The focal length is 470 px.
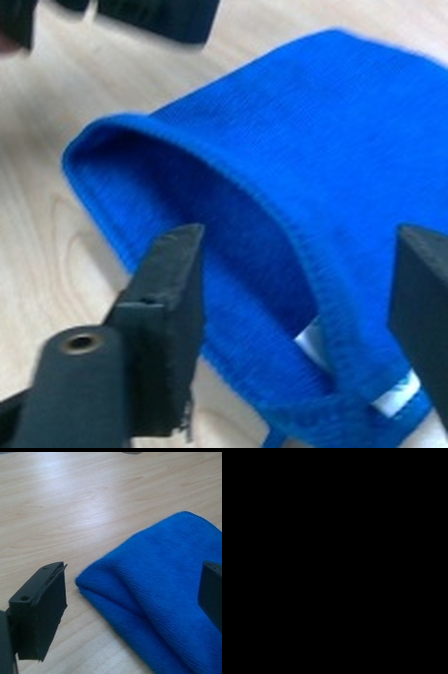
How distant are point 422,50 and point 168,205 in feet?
0.534

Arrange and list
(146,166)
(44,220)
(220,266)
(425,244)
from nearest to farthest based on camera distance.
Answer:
(425,244), (220,266), (146,166), (44,220)

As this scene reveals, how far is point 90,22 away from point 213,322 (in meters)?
0.281

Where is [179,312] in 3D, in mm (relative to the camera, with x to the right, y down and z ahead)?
(-7, 13, 73)

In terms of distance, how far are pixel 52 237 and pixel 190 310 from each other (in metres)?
0.150

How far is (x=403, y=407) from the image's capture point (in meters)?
0.104

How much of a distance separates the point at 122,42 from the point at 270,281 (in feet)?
0.757

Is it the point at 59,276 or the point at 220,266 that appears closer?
the point at 220,266

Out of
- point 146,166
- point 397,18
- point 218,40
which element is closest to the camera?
point 146,166

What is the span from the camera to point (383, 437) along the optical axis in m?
0.101

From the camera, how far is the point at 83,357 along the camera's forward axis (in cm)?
6.4

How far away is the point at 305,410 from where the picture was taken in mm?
103

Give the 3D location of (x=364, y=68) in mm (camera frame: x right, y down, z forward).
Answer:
(60, -66, 199)

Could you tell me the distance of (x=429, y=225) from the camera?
0.151 metres

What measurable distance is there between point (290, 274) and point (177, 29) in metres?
0.095

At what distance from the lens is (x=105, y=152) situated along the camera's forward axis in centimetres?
19.2

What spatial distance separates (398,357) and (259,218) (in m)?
0.066

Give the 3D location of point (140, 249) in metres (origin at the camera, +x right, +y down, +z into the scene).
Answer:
(-0.029, 0.009, 0.169)

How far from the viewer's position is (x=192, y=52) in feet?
0.948

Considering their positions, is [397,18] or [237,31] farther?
[237,31]

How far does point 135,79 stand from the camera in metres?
0.283

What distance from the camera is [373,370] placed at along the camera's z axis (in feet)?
0.368

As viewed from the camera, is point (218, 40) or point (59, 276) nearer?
point (59, 276)
